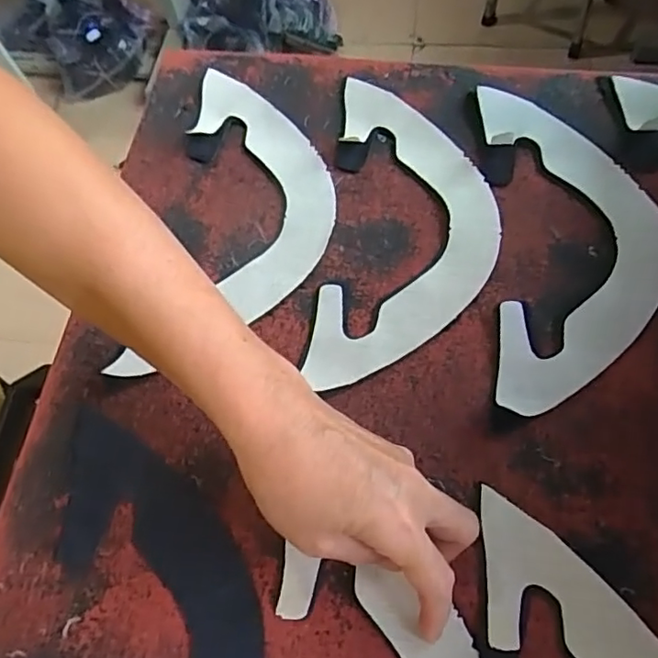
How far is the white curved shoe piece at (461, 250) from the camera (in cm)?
38.4
